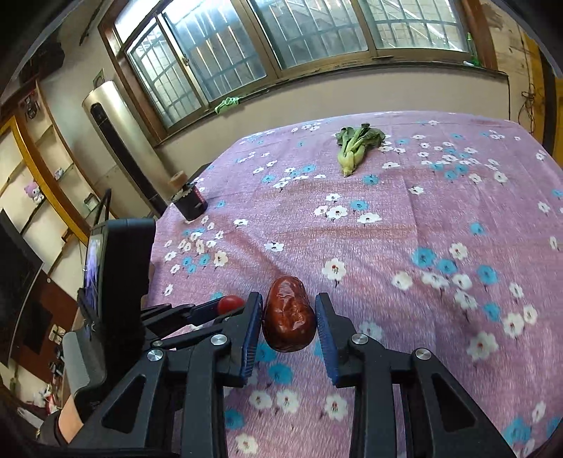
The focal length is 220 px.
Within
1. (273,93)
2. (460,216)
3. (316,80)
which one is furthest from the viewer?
(273,93)

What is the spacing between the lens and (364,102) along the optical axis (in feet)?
3.05

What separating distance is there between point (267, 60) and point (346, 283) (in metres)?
1.45

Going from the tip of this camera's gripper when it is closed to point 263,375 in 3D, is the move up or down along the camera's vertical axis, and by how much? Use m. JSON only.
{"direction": "down", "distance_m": 0.076}

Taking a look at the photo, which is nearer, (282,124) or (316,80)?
(316,80)

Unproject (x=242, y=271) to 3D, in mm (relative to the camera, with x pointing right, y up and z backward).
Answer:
(-54, -34, -255)

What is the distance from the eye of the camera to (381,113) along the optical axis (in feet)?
1.48

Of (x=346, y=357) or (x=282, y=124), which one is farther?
(x=282, y=124)

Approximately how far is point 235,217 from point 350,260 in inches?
7.81

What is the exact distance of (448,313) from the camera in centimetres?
13.2

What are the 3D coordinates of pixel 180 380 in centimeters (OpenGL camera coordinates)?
(-3.9, -5.0, -6.1)

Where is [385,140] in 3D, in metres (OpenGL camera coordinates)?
(0.188, 0.197, -0.353)

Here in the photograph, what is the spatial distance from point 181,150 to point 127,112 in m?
0.69

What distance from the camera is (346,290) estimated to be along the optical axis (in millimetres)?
187

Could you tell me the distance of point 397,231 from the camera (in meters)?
0.20

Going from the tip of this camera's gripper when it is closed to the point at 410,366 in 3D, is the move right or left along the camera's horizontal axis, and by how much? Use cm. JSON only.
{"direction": "right", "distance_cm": 4.5}

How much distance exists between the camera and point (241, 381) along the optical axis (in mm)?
62

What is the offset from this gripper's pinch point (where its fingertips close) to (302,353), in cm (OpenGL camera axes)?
(1.1, -5.5, -3.5)

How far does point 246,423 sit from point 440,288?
0.20 meters

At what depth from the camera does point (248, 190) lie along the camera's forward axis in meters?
0.39

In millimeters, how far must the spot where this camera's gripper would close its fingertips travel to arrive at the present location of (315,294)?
72

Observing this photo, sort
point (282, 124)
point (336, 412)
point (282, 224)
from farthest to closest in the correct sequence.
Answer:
point (282, 124) → point (282, 224) → point (336, 412)

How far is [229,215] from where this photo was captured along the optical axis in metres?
0.34

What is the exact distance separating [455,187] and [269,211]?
26.9 centimetres

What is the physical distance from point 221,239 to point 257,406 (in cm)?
23.2

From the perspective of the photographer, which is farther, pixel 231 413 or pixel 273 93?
pixel 273 93

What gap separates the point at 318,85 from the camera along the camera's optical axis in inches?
37.30
